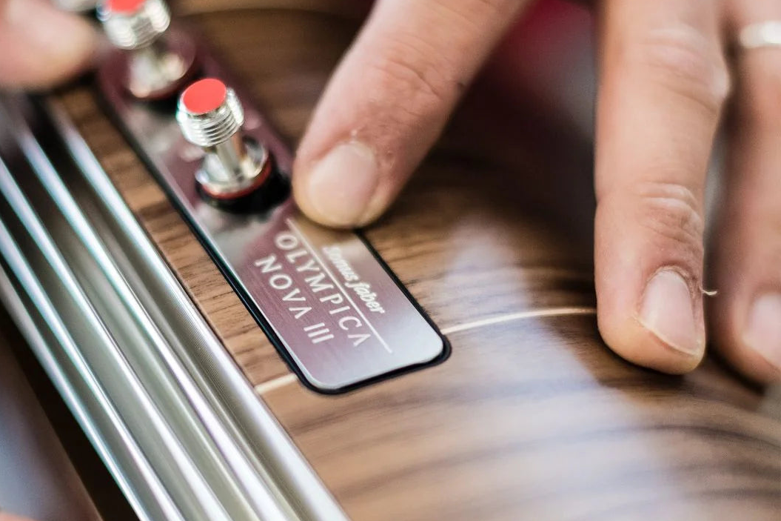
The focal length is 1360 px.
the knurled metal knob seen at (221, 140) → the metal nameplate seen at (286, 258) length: 2.3cm
